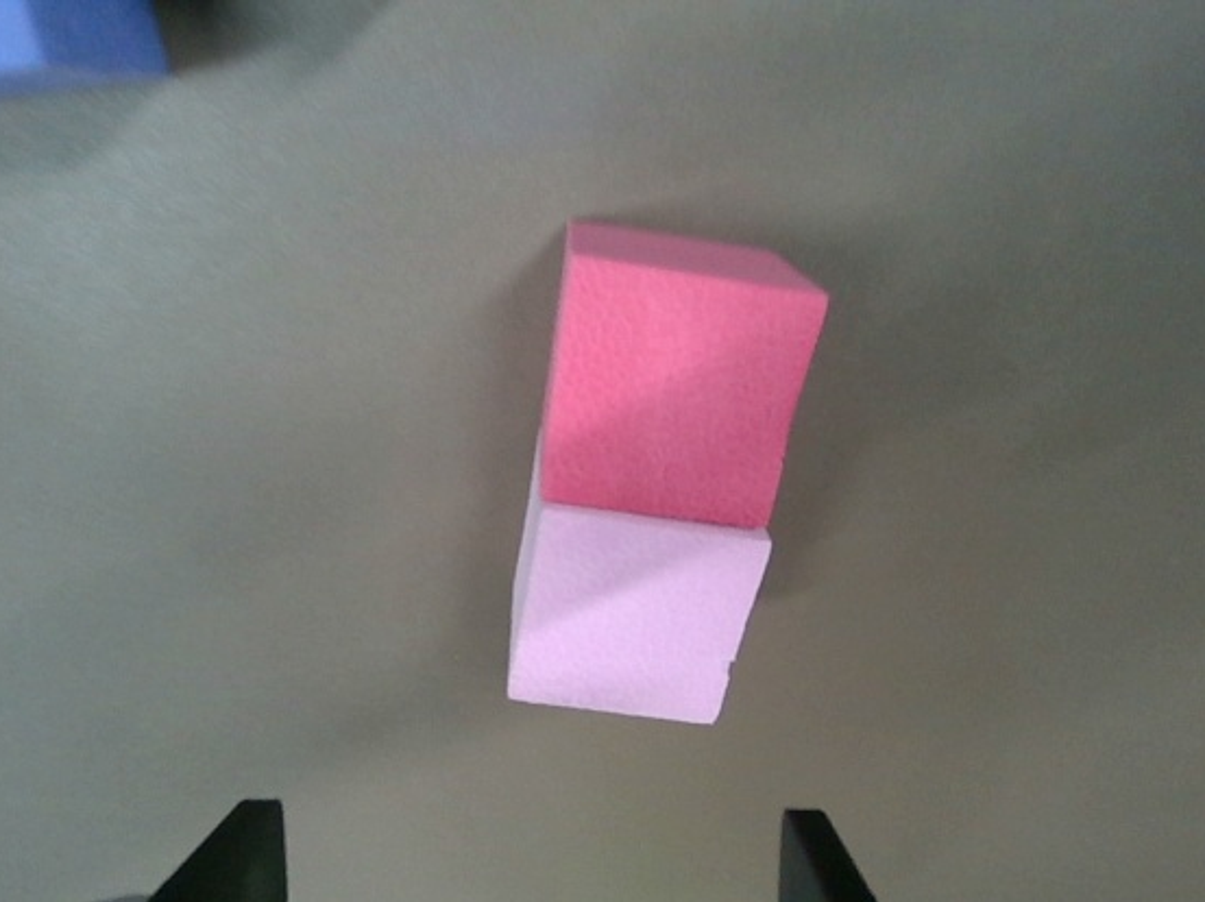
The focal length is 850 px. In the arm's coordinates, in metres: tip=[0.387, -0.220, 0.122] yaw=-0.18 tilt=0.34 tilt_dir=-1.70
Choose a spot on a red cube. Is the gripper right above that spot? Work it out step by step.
Red cube: at (676, 375)
Going straight down, the gripper lands at: (541, 663)
Gap right in the image ≈ 0.034 m
Gap up in the image ≈ 0.076 m
Image right, in the arm's axes = (cos(yaw), sin(yaw)) = (cos(-0.18), sin(-0.18)) = (0.984, -0.179)
Image up, in the arm's axes = (-sin(yaw), cos(yaw)) = (0.179, 0.984)
Move = gap right × image right + gap up × image up = 0.034 × (0.984, -0.179) + 0.076 × (0.179, 0.984) = (0.047, 0.069) m
Target = tip + move = (0.387, -0.220) + (0.047, 0.069) = (0.434, -0.151) m
Length of the move = √(0.047² + 0.069²) = 0.083 m
Lined up (within 0.02 m)? 0.083 ≥ 0.02, so no
